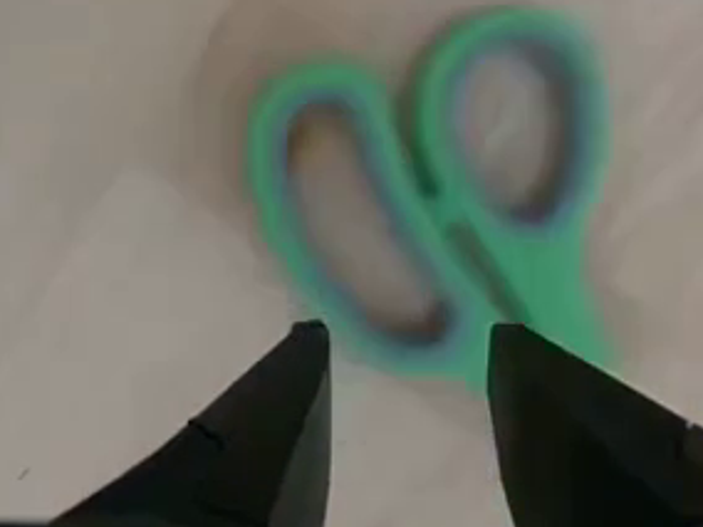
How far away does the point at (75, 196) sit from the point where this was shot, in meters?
0.164 m
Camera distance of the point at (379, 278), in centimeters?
17.5 cm
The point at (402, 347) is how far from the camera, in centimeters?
17.8 cm
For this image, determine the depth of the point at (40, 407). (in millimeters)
176 mm
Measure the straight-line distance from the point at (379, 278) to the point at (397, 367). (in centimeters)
2.1 cm
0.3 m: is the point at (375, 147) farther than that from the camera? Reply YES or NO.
NO
